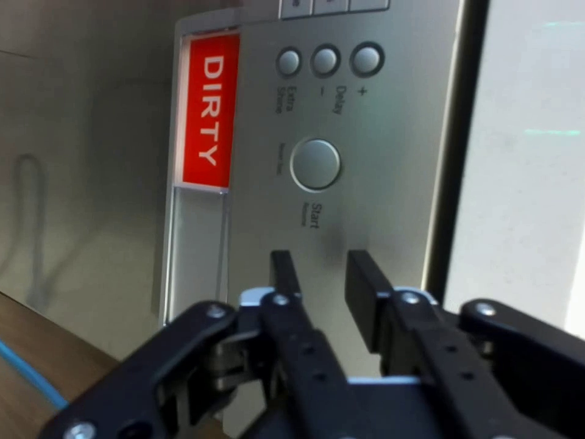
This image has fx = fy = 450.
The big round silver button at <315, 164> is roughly two centimetres across.
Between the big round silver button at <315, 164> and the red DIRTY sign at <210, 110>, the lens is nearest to the big round silver button.
